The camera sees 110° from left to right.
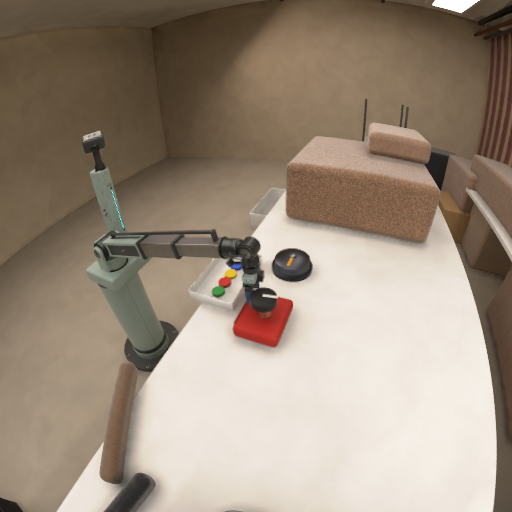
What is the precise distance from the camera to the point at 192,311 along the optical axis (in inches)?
88.58

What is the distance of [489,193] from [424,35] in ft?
10.905

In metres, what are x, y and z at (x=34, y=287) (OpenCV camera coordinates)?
(-2.786, 0.396, 2.526)

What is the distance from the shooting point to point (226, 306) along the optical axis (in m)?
1.088

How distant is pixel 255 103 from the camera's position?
193.60 inches

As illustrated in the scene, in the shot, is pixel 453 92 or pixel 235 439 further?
pixel 453 92

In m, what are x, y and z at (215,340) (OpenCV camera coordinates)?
(-0.155, 0.323, 0.975)

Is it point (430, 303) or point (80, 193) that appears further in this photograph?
point (80, 193)

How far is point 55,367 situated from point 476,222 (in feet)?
15.224

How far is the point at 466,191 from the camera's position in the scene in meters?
2.507

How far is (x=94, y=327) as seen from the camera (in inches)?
82.13

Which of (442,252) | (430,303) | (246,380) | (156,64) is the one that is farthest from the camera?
(156,64)

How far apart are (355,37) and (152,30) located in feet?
15.183

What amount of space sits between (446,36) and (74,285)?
22.501ft

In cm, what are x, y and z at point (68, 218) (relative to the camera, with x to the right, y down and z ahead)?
(-342.3, -68.5, 400.2)

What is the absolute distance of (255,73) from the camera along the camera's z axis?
451.2cm

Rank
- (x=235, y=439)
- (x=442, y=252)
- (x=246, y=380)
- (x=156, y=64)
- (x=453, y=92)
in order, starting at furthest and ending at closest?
(x=156, y=64) > (x=453, y=92) > (x=442, y=252) > (x=246, y=380) > (x=235, y=439)

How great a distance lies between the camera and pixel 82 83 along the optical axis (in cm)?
353.3

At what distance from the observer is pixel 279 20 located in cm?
365.9

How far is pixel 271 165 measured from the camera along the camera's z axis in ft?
17.431

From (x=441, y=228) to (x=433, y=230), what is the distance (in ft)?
0.319

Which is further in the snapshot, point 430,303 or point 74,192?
point 74,192

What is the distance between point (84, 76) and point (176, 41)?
2289 mm
